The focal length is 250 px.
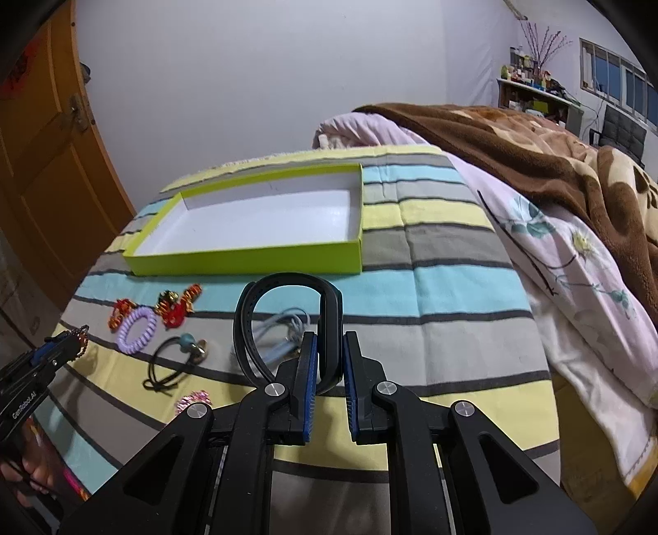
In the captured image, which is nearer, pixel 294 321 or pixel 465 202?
pixel 294 321

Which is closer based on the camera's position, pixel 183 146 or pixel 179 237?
pixel 179 237

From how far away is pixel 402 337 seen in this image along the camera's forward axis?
0.160 meters

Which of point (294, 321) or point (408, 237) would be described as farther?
point (408, 237)

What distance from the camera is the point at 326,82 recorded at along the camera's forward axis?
1.067 metres

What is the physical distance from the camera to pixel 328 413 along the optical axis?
0.133 meters

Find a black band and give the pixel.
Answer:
(287,324)

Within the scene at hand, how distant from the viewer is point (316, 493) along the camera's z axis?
3.91 inches

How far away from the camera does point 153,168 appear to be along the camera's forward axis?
1.035 meters

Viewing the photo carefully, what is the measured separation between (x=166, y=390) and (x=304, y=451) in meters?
0.115

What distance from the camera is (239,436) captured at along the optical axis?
54 mm

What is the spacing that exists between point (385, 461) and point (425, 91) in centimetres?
184.8

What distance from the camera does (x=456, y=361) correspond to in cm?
14.0

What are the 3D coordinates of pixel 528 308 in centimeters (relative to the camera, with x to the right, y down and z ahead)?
(15.9, 2.5, 15.3)

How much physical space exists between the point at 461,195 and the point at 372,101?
1.339m

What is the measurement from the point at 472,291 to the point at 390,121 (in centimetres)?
55.2

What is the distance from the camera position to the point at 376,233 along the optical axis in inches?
9.32

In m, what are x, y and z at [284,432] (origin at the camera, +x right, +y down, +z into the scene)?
(-0.012, 0.044, 0.062)

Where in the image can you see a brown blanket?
(534, 164)
